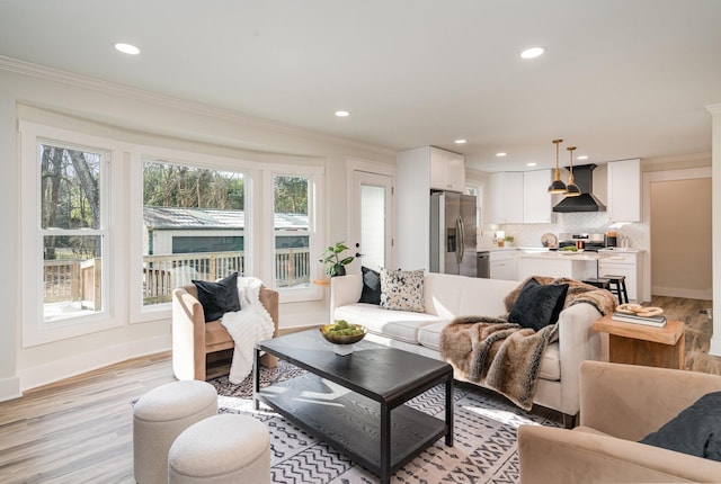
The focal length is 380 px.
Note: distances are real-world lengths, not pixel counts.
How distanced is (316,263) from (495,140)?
9.75 ft

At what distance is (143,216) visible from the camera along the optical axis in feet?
12.8

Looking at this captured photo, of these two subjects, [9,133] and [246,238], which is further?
[246,238]

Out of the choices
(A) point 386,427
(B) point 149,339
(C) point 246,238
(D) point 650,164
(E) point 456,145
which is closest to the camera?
(A) point 386,427

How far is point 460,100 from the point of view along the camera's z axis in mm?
3623

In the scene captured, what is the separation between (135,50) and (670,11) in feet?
11.0

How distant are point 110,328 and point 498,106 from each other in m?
4.36

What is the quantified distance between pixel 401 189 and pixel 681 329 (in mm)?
4065

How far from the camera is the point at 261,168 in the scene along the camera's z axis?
4.75 metres

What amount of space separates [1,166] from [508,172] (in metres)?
7.68

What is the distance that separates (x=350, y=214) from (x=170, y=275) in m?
2.39

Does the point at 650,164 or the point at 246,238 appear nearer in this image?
the point at 246,238

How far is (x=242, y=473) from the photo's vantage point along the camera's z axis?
1.52 meters

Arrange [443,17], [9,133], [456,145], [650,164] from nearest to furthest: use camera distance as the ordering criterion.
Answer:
1. [443,17]
2. [9,133]
3. [456,145]
4. [650,164]

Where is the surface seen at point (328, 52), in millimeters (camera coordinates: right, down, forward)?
(-225, -1327, 2648)

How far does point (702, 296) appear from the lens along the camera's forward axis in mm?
7102

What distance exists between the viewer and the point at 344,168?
5254mm

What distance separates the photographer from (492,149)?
18.8 feet

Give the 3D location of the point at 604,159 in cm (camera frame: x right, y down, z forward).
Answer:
(424, -144, 659)

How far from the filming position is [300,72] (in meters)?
2.99

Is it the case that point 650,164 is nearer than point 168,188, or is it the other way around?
point 168,188

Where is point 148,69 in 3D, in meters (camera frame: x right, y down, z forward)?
(-1.65, -1.35, 2.95)

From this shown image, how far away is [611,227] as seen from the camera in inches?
282
